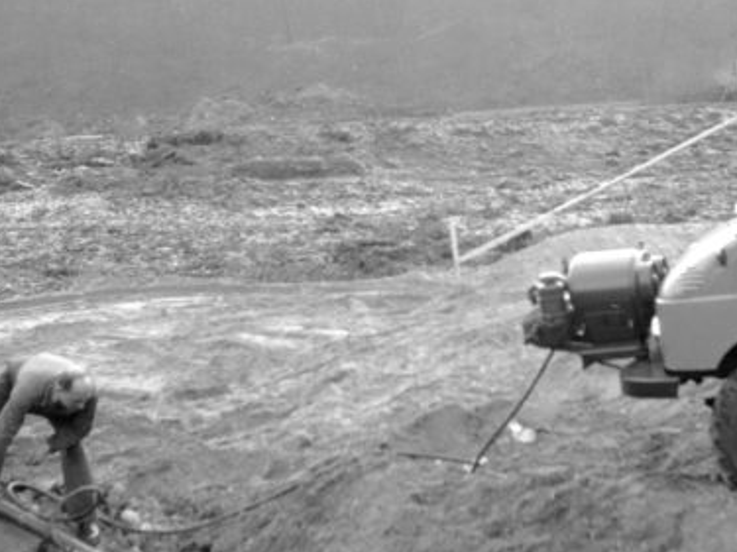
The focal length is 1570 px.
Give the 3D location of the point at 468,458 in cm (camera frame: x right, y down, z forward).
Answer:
(67, 123, 1052)

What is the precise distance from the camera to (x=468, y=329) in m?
14.4

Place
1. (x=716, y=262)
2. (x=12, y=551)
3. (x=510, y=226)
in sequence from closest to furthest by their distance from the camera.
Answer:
(x=716, y=262)
(x=12, y=551)
(x=510, y=226)

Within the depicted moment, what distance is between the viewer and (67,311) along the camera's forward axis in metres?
19.2

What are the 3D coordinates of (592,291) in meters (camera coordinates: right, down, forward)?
(1.26, 0.09, 8.78)

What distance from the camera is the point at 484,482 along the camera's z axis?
9.78 metres

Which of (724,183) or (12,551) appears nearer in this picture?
(12,551)

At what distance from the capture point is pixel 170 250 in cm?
2346

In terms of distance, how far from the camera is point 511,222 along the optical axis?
78.3ft

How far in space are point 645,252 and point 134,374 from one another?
7.41 metres

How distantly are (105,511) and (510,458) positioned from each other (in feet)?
9.08

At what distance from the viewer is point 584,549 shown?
8591 mm

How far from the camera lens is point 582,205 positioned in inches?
978

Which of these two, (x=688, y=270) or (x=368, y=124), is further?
(x=368, y=124)

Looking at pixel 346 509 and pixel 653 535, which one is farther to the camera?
pixel 346 509

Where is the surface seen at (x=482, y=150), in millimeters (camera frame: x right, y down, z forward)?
(2372, -2618, 32702)

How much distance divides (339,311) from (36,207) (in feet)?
37.0

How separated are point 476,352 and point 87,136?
27322 millimetres

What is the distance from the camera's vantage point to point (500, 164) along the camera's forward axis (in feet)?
103

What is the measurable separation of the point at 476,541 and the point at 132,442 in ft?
14.1

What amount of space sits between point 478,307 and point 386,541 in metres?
6.32

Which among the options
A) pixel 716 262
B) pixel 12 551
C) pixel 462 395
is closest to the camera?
pixel 716 262

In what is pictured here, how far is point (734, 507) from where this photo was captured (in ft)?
27.1
